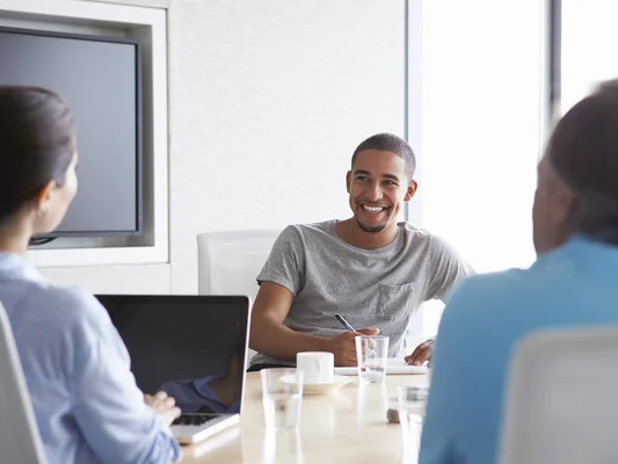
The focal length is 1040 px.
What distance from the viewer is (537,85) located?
5242 mm

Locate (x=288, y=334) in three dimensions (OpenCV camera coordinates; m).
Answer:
(-0.06, 0.28, 2.84)

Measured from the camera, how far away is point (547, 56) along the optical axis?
5109 millimetres

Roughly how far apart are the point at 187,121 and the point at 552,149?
11.6 feet

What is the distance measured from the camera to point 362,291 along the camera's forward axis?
315 centimetres

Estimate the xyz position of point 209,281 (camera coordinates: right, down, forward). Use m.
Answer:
(-0.30, 0.15, 3.15)

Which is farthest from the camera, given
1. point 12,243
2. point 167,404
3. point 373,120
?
point 373,120

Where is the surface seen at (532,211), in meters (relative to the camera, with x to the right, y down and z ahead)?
(0.30, -0.03, 1.38)

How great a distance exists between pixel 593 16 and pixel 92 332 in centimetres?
410

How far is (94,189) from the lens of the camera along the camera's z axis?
174 inches

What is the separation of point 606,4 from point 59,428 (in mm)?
4145

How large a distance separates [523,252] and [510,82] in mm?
898

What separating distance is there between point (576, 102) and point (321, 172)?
3878 millimetres

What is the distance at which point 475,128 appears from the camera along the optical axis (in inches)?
217

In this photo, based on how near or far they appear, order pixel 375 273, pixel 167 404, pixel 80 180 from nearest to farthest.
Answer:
pixel 167 404 → pixel 375 273 → pixel 80 180

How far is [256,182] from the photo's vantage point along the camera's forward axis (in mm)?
4885

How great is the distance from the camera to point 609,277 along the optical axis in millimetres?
1145

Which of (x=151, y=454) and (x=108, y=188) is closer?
(x=151, y=454)

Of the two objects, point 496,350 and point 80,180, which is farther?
point 80,180

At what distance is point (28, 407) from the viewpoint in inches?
47.4

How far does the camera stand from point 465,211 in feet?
18.3

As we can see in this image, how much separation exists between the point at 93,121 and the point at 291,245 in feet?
5.25

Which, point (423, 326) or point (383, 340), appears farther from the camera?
point (423, 326)
